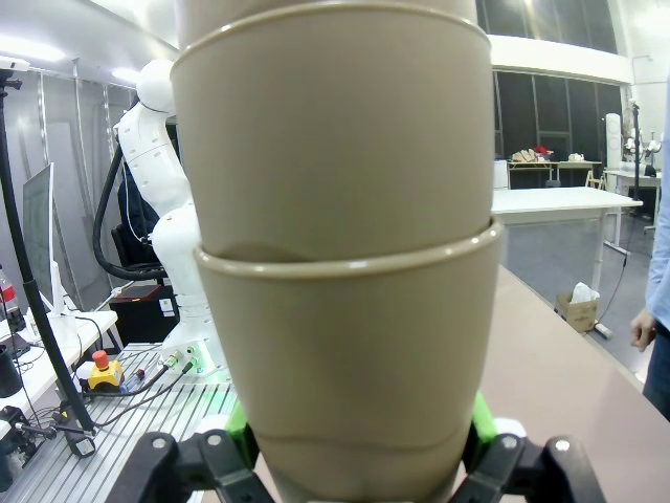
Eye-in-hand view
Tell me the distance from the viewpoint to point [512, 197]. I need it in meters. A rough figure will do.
1.93 m.

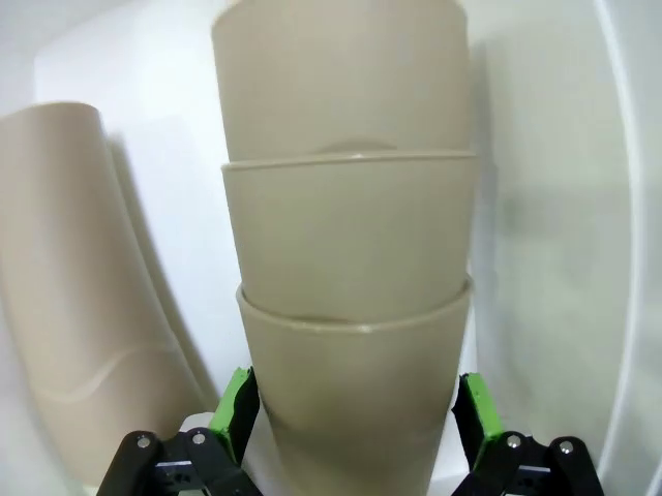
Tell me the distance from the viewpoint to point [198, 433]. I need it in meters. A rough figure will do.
0.09 m.

